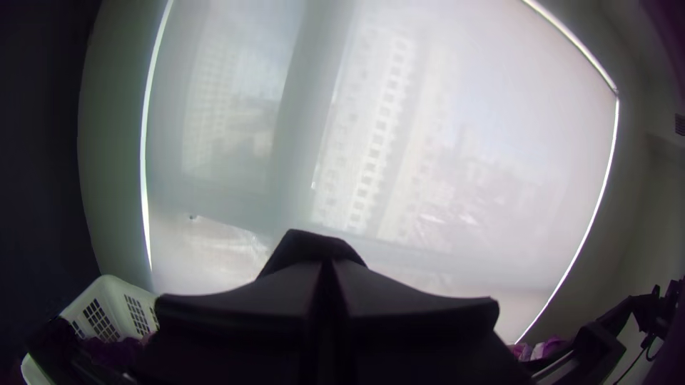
the point at (x=324, y=15) z distance from camera: 20.9 inches
farther target (the point at (x=223, y=333), the point at (x=525, y=193)): the point at (x=525, y=193)
deeper of the point at (x=496, y=267) and the point at (x=209, y=40): the point at (x=496, y=267)
farther from lens, the point at (x=326, y=95) or the point at (x=143, y=234): the point at (x=143, y=234)
dist the point at (x=143, y=234) to the point at (x=326, y=95): 34.1 inches
